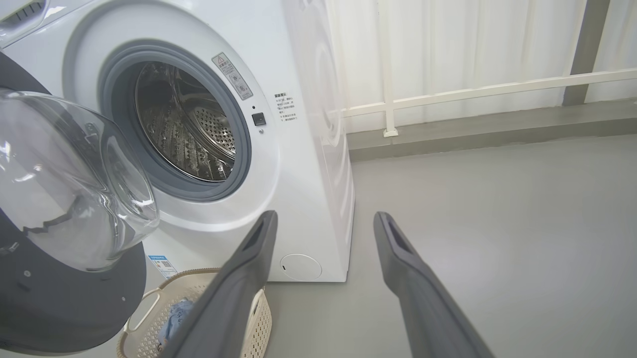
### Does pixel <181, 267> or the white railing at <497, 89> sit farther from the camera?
the white railing at <497, 89>

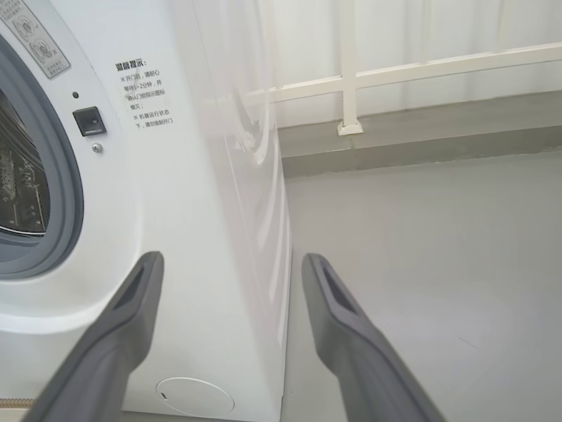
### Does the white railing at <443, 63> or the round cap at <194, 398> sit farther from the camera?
the white railing

